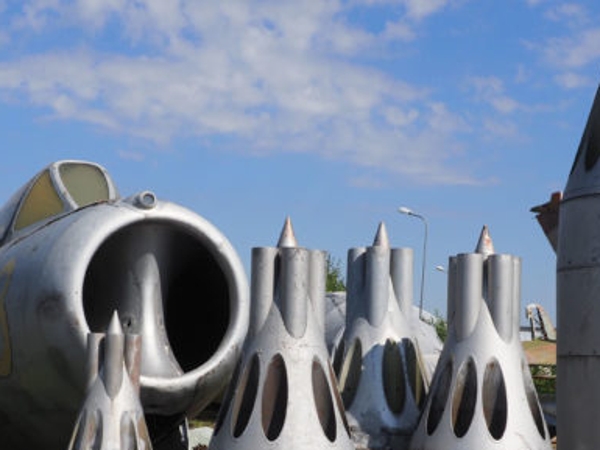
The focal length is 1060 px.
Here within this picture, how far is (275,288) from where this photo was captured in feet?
15.6

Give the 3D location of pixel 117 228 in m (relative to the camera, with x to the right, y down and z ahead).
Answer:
(-1.33, 0.02, 7.65)

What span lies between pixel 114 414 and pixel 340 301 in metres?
8.32

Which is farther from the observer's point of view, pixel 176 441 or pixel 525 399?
pixel 176 441

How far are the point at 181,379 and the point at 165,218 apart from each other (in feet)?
3.94

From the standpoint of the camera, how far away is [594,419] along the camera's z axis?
17.2ft

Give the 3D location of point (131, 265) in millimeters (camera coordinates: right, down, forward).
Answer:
(-1284, 309, 7988)

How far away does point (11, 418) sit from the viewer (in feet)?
28.2

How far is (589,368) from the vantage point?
5.28 metres

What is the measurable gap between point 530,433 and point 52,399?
14.1ft

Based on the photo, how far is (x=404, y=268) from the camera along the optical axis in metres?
5.76

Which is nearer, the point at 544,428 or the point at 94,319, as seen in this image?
the point at 544,428

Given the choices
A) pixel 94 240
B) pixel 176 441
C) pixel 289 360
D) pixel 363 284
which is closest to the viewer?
pixel 289 360

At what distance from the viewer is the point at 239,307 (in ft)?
26.3

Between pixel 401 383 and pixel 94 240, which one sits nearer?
pixel 401 383

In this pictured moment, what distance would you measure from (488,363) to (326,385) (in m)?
0.78

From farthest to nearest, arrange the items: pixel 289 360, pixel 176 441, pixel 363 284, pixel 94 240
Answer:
pixel 176 441 > pixel 94 240 > pixel 363 284 > pixel 289 360

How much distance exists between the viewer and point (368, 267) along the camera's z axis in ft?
18.4

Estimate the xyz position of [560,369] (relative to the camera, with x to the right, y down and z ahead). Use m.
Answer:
(1.34, 0.75, 5.50)

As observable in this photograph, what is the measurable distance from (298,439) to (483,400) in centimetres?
91

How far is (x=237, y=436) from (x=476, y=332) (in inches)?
48.9

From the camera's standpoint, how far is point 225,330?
26.6ft

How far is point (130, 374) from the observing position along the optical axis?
19.2ft
